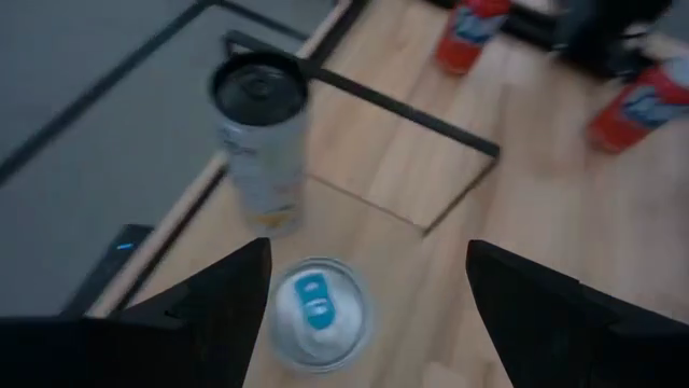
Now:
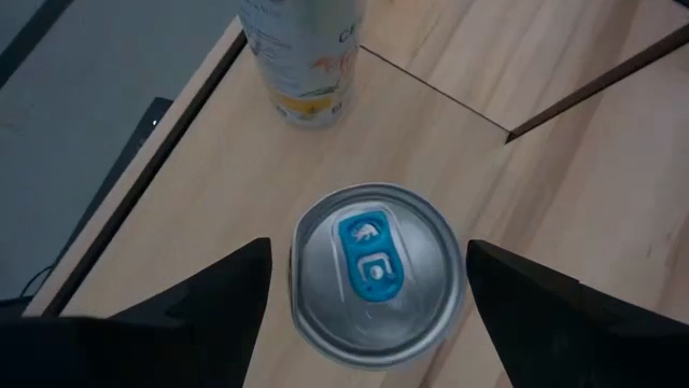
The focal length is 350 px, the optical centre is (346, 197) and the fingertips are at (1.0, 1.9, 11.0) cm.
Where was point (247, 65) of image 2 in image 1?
[224, 194]
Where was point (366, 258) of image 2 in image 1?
[312, 301]
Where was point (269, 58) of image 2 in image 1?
[245, 189]
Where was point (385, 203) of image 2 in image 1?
[325, 270]
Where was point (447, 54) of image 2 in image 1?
[375, 178]
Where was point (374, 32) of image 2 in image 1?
[318, 169]
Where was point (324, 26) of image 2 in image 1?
[283, 166]
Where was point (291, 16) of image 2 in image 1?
[260, 161]
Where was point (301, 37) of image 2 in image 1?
[267, 174]
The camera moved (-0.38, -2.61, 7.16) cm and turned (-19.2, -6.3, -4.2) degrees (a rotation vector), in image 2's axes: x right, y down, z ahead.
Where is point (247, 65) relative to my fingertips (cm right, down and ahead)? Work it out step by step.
Same point in image 1: (224, 194)
Lens distortion: small
Corrected for the turn = (224, 194) rotated by (19.2, 6.3, 4.2) degrees = (265, 66)
Shift in x = 265 - 247 = 18 px
Pixels from centre = 265 - 346 = -81 px
Depth = (focal length * move right - pixels from centre * move ahead) / shift = (350 * (-0.38) - (-81) * 7.16) / 18 = (-133 - (-579.96)) / 18 = 446.96 / 18 = 24.8 cm
Right of the camera = (x - centre x) * depth / focal length = (247 - 346) * 24.8 / 350 = -7.0 cm
Down from the camera = (y - centre y) * depth / focal length = (65 - 197) * 24.8 / 350 = -9.4 cm
From the fingertips = (right, down, depth) - fingertips = (-7.0, -9.4, 24.8) - (1.0, 1.9, 11.0) = (-8.0, -11.3, 13.8) cm
Between the fingers? no
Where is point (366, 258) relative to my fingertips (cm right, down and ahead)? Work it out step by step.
Same point in image 1: (312, 301)
Lens distortion: small
Corrected for the turn = (312, 301) rotated by (19.2, 6.3, 4.2) degrees = (349, 179)
Shift in y = 179 - 258 = -79 px
Pixels from centre = 179 - 197 = -18 px
Depth = (focal length * move down - pixels from centre * move ahead) / shift = (350 * (-2.61) - (-18) * 7.16) / (-79) = (-913.5 - (-128.88)) / (-79) = -784.62 / (-79) = 9.9 cm
Right of the camera = (x - centre x) * depth / focal length = (366 - 346) * 9.9 / 350 = 0.6 cm
Down from the camera = (y - centre y) * depth / focal length = (258 - 197) * 9.9 / 350 = 1.7 cm
From the fingertips = (right, down, depth) - fingertips = (0.6, 1.7, 9.9) - (1.0, 1.9, 11.0) = (-0.4, -0.2, -1.1) cm
Between the fingers? yes
